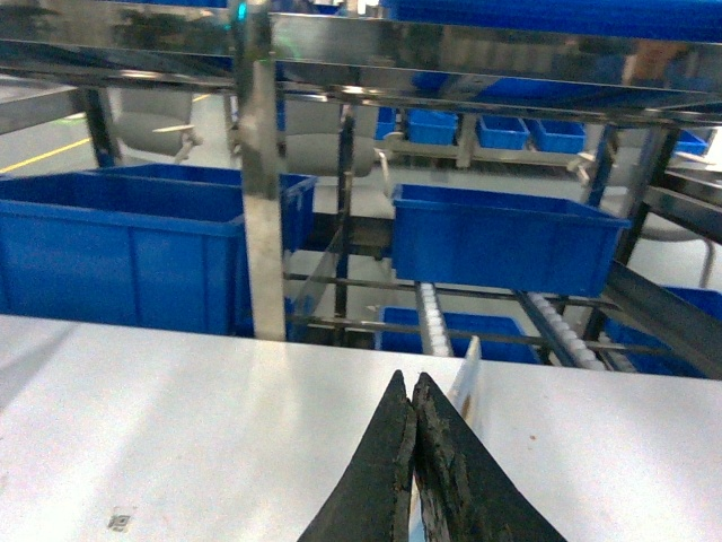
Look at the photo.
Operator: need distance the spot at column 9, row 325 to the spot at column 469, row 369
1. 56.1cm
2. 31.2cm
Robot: 1. 56.1cm
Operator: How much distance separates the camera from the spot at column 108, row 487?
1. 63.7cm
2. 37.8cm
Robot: 2. 37.8cm
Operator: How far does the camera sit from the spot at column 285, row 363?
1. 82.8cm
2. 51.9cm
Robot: 2. 51.9cm
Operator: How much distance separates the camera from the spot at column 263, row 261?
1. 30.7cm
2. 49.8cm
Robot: 2. 49.8cm
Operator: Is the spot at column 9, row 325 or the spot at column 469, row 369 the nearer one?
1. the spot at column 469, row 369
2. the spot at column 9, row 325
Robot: 1. the spot at column 469, row 369
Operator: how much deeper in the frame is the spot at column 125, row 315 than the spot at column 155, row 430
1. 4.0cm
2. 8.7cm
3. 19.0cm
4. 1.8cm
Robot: 3. 19.0cm
